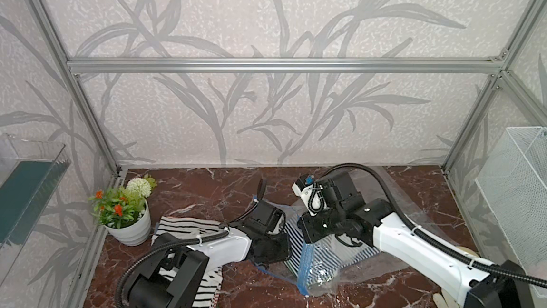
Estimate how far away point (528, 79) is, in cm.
90.6
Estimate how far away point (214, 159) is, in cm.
125.7
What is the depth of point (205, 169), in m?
1.23
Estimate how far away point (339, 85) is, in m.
1.04
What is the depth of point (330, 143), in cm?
120.7
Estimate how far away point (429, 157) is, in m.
1.25
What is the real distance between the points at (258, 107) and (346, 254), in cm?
52.1
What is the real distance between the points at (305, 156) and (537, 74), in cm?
67.3
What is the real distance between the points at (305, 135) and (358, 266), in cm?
47.5
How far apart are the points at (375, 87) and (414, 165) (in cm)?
36.8
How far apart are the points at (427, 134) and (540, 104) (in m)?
0.34
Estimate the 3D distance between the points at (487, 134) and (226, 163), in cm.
84.6
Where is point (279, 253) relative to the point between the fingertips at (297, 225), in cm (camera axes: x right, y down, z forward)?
-4.2, 7.1, 1.6
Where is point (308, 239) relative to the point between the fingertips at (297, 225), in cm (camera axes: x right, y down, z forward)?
1.6, 2.3, -10.8
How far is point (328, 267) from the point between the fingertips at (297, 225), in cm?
17.9
